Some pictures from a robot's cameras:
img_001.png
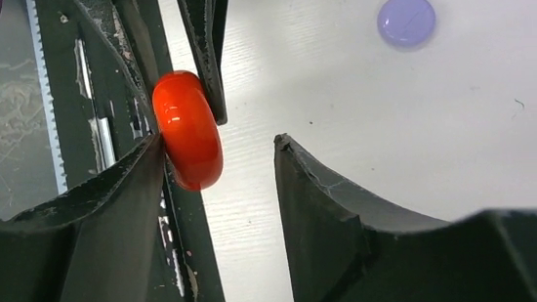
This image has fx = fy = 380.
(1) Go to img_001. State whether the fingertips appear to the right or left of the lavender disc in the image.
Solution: Left
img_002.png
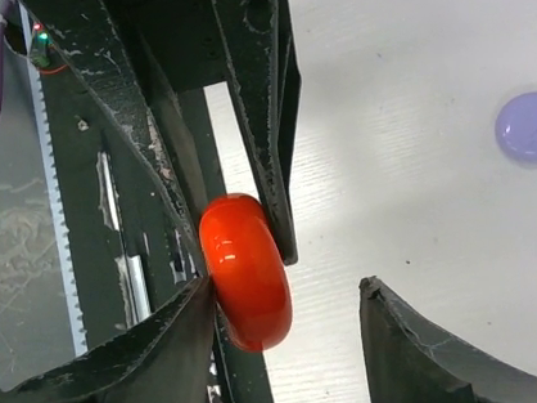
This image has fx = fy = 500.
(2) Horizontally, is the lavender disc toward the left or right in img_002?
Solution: Right
